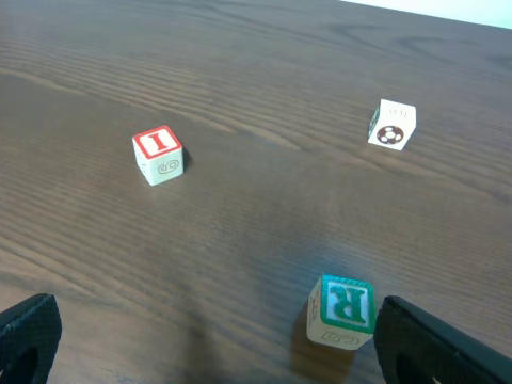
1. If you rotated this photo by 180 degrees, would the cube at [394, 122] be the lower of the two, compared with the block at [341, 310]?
yes
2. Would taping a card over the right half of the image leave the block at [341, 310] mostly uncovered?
no
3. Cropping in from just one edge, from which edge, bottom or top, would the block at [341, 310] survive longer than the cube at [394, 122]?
top
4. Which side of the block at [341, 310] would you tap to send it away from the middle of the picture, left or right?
left
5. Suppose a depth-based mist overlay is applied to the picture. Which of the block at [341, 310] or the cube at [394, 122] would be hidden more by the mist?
the cube
